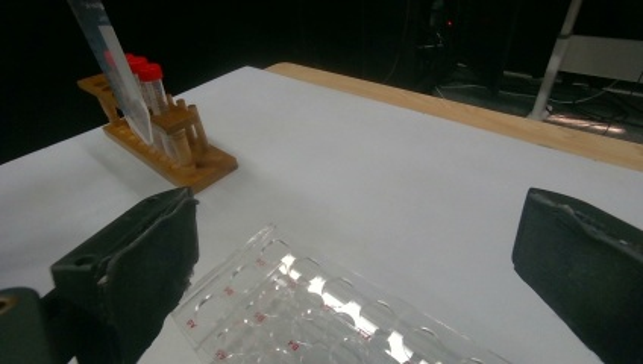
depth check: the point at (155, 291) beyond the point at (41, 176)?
nope
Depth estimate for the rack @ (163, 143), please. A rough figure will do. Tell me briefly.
368 mm.
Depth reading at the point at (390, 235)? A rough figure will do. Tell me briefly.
Depth: 294 mm.
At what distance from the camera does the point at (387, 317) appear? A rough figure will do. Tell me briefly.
Roughly 163 mm from the viewpoint.
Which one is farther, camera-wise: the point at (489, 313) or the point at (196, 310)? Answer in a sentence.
The point at (489, 313) lies farther out.
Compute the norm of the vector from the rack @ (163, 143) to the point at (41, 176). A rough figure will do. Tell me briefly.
189 mm
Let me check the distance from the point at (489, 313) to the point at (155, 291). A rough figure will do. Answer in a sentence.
I'd say 233 mm.
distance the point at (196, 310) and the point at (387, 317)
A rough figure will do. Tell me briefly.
Around 99 mm.
